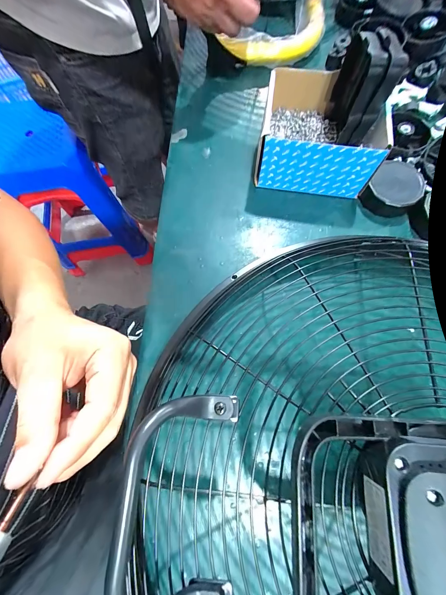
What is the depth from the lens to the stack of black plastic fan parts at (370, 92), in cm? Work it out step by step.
Edges: (398, 39), (337, 142)
Real size across the view: about 12.4 cm
Size in the image = sqrt((398 - 337)^2 + (142 - 39)^2) = 120 px
Focal length: about 250 px
Distance = focal length * real size / size in the image = 250 * 12.4 / 120 = 25.8 cm
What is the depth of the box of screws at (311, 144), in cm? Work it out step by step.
Edges: (256, 152), (389, 152)
Real size across the view: about 16.1 cm
Size in the image = 389 - 256 = 133 px
Distance = focal length * real size / size in the image = 250 * 16.1 / 133 = 30.3 cm
